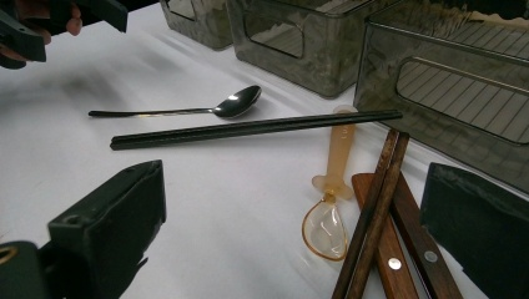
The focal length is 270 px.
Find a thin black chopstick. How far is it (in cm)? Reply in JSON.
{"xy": [144, 140], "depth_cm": 23.4}
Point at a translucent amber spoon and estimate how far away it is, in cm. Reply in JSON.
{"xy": [322, 229], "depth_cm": 16.1}
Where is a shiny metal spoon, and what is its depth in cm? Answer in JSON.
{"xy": [236, 105], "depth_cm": 24.1}
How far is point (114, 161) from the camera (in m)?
0.230
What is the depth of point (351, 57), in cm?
23.7
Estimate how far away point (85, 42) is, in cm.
43.9
